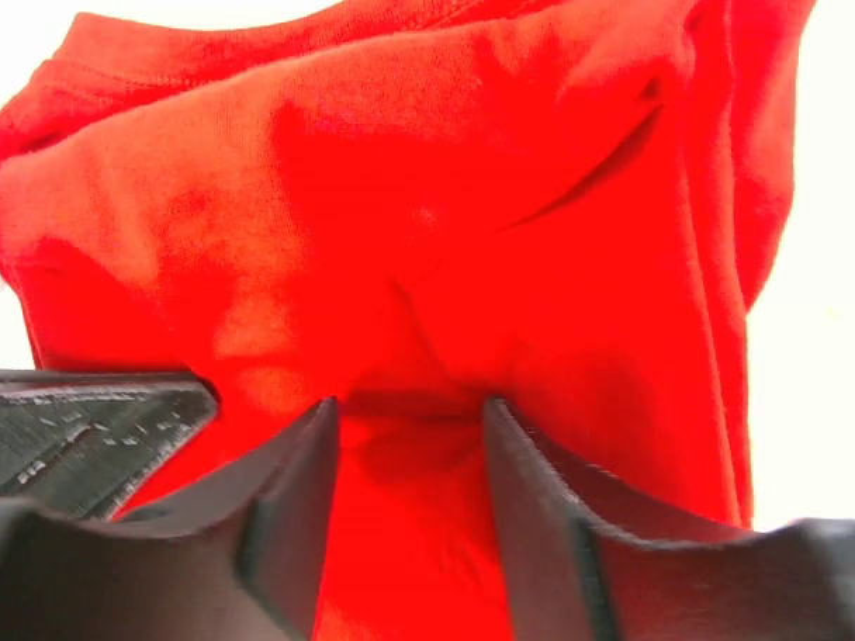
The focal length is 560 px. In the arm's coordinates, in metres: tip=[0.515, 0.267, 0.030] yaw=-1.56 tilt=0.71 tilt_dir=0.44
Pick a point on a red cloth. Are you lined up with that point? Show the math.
Red cloth: at (412, 210)
Going straight down, the gripper lands at: (421, 402)
Offset right in the image ~ 0.004 m
Offset up in the image ~ 0.053 m
Image right, in the arm's axes = (cos(yaw), sin(yaw)) = (cos(-1.56), sin(-1.56)) = (0.011, -1.000)
Image up, in the arm's axes = (-sin(yaw), cos(yaw)) = (1.000, 0.011)
Move = offset right * image right + offset up * image up = 0.004 * (0.011, -1.000) + 0.053 * (1.000, 0.011) = (0.053, -0.003) m
Target = tip + move = (0.515, 0.267) + (0.053, -0.003) = (0.568, 0.264) m
Length of the move = sqrt(0.053**2 + (-0.003)**2) = 0.053 m
Lined up (within 0.02 m)? 0.053 >= 0.02, so no
